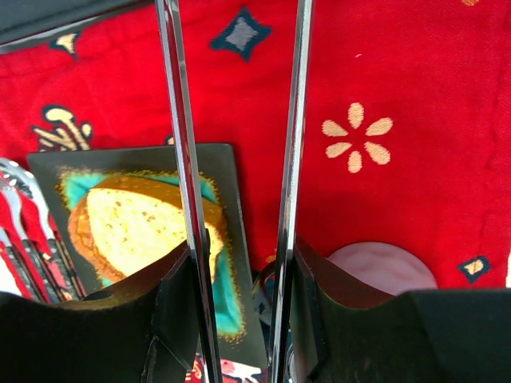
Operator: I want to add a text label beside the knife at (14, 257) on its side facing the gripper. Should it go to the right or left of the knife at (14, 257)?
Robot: right
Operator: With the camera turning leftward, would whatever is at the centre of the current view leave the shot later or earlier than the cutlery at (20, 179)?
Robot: earlier
